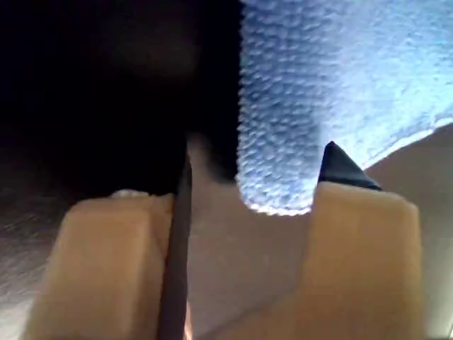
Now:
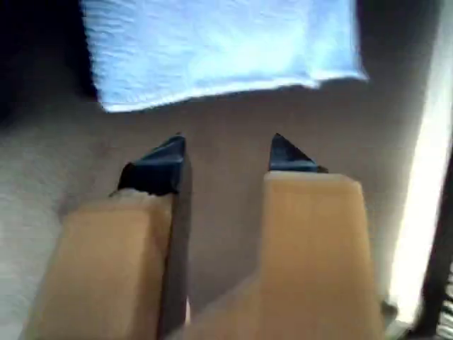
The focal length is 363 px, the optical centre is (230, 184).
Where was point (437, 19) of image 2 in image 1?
out of view
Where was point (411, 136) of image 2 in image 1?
out of view
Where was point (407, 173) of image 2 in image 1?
out of view
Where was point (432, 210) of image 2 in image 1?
out of view
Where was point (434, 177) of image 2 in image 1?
out of view
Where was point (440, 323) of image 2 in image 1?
out of view
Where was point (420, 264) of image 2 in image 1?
out of view
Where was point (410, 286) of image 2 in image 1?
out of view
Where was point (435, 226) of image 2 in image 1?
out of view
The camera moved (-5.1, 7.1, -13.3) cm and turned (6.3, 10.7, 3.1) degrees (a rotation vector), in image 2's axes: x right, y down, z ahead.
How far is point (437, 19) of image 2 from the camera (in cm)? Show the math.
In image 1: out of view, so can't triangulate
Estimated depth ≈ 41.2 cm
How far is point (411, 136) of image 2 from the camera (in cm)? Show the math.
In image 1: out of view, so can't triangulate
Estimated depth ≈ 44.8 cm
